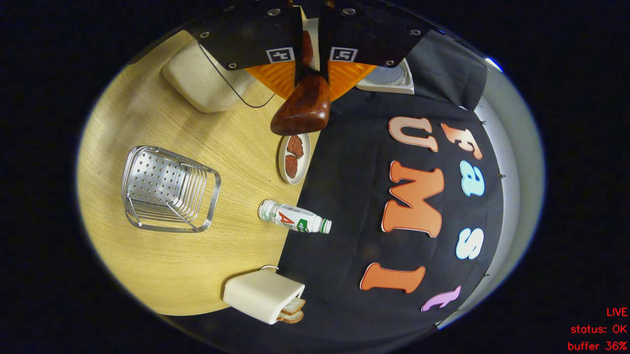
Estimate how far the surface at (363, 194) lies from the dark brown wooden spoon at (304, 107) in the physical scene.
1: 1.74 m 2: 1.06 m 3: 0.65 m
3: 0.65 m
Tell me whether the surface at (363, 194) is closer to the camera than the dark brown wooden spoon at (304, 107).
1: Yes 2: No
2: No
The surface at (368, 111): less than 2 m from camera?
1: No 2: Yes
2: Yes
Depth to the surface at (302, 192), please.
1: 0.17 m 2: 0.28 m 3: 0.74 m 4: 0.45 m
3: 0.74 m
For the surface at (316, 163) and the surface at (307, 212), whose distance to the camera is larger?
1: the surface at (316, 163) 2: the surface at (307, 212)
1: the surface at (316, 163)
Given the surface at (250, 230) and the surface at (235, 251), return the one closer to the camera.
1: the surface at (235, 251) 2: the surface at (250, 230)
1: the surface at (235, 251)
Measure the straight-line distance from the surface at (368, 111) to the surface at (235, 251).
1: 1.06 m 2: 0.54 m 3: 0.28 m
1: 1.06 m
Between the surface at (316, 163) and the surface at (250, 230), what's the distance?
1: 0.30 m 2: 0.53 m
2: 0.53 m
